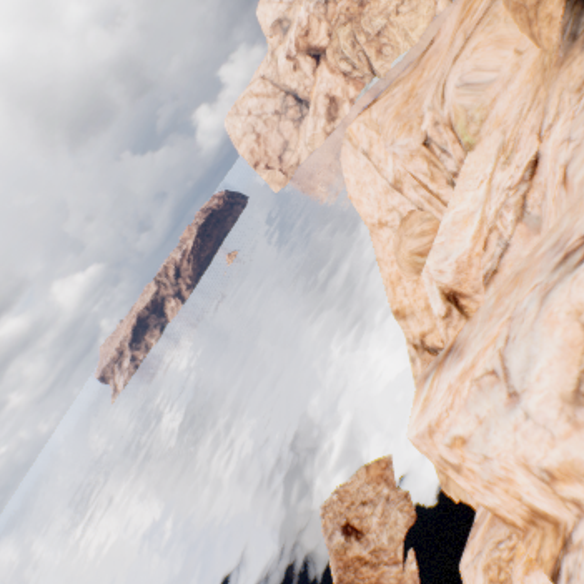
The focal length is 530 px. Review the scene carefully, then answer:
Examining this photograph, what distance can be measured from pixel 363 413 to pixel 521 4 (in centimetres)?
4266

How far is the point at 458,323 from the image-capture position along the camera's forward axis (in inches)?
667

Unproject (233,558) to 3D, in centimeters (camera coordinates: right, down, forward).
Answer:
(-609, 2744, 6041)

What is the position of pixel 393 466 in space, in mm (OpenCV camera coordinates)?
(8159, 13555, 44967)

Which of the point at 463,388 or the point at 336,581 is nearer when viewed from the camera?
the point at 463,388

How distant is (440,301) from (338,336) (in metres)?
50.6

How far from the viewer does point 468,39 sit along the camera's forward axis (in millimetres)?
18595

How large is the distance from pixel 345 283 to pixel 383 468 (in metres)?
34.1

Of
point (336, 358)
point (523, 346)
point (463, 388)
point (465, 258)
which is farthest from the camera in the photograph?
point (336, 358)

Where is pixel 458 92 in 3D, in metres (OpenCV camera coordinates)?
(5.87, -7.06, 17.96)

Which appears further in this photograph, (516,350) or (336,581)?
(336,581)

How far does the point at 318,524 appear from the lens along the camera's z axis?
50.0m

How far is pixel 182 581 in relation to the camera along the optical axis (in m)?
68.7

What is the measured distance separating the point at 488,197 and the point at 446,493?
2790 cm

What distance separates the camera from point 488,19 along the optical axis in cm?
1753

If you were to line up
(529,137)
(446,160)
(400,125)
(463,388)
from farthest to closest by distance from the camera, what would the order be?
(400,125), (446,160), (529,137), (463,388)

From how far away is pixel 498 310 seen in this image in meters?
9.45

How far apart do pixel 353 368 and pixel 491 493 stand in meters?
50.6

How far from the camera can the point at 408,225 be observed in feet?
104

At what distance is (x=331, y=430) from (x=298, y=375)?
1603cm

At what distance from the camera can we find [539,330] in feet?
24.8

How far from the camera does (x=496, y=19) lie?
17.2m

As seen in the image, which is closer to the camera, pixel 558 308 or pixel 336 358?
pixel 558 308
